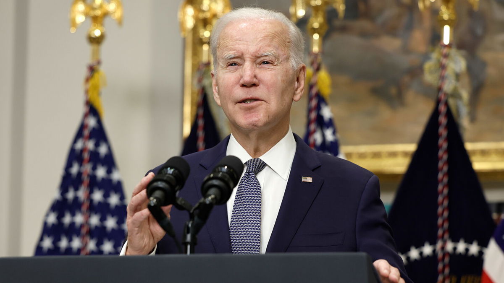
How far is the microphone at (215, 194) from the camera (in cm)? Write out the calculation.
Edge pixels: (241, 160), (193, 231)
Actual size across the view: about 23.3 cm
Size in pixels = sqrt((241 - 193)^2 + (231 - 160)^2) = 86 px
Focal length: about 1350 px
Depth = focal length * actual size / size in pixels = 1350 * 23.3 / 86 = 365.8 cm
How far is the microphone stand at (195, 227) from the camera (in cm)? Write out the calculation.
Edge pixels: (211, 194), (184, 253)
Actual size across the view: about 17.3 cm
Size in pixels = sqrt((211 - 184)^2 + (253 - 194)^2) = 65 px
Depth = focal length * actual size / size in pixels = 1350 * 17.3 / 65 = 359.3 cm
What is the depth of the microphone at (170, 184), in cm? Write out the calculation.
Edge pixels: (179, 156), (158, 206)
Actual size across the view: about 14.8 cm
Size in pixels = sqrt((179 - 158)^2 + (206 - 156)^2) = 54 px
Depth = focal length * actual size / size in pixels = 1350 * 14.8 / 54 = 370.0 cm
